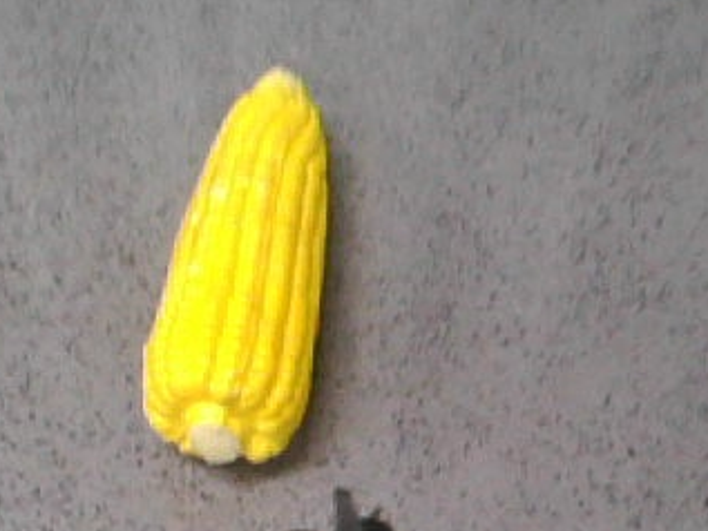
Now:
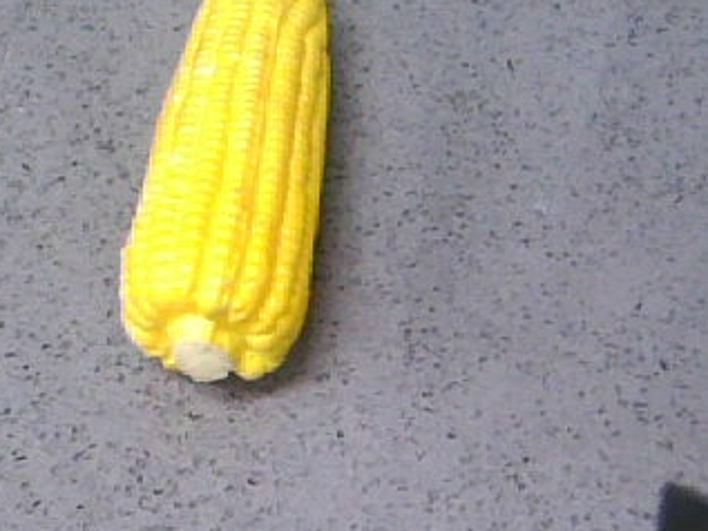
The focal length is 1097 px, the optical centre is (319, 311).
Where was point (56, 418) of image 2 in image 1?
[81, 498]
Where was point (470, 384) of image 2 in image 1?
[455, 469]
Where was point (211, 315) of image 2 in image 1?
[223, 402]
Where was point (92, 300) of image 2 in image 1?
[115, 394]
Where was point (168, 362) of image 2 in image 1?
[184, 446]
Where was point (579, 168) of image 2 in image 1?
[552, 280]
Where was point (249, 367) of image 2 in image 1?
[256, 450]
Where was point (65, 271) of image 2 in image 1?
[91, 368]
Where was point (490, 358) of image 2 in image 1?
[473, 445]
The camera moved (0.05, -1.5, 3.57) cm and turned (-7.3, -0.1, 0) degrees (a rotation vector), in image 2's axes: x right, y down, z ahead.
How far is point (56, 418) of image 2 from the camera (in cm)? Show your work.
In image 1: (81, 498)
Lens distortion: small
With the camera's turn undone = (81, 498) rotated by (7.3, 0.1, 0) degrees = (86, 356)
Disparity in y = 356 - 418 = -62 px
Pixels from centre = 356 - 311 = 45 px
Depth = (focal length × move down - pixels from centre × move ahead) / disparity = (1097 × (-1.5) - 45 × 3.57) / (-62) = (-1645.5 - 160.65) / (-62) = -1806.15 / (-62) = 29.1 cm
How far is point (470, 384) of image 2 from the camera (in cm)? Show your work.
In image 1: (455, 469)
Lens distortion: small
With the camera's turn undone = (455, 469) rotated by (7.3, 0.1, 0) degrees = (456, 328)
Disparity in y = 328 - 384 = -56 px
Pixels from centre = 328 - 311 = 17 px
Depth = (focal length × move down - pixels from centre × move ahead) / disparity = (1097 × (-1.5) - 17 × 3.57) / (-56) = (-1645.5 - 60.69) / (-56) = -1706.19 / (-56) = 30.5 cm
